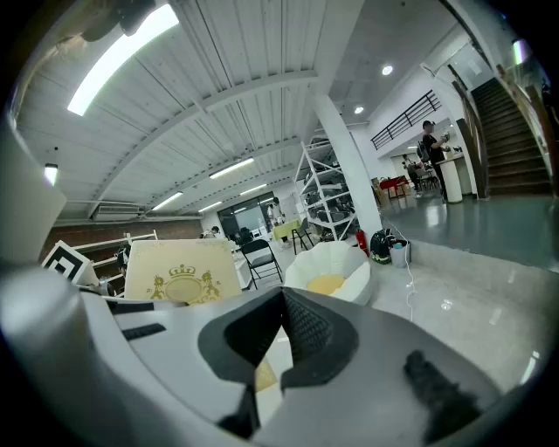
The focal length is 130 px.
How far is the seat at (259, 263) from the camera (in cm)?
212.6
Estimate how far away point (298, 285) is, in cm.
126.7
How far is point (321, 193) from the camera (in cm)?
195.6
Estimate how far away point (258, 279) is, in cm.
245.3
